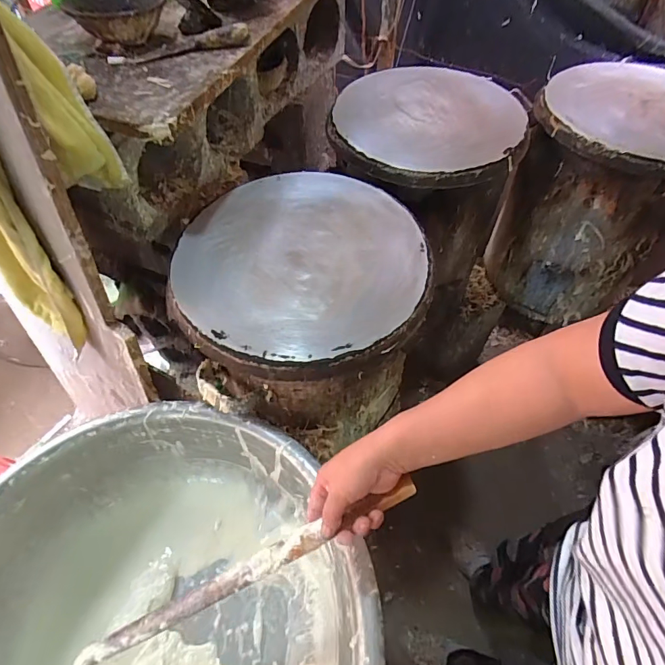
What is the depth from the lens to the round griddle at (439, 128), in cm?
84.5
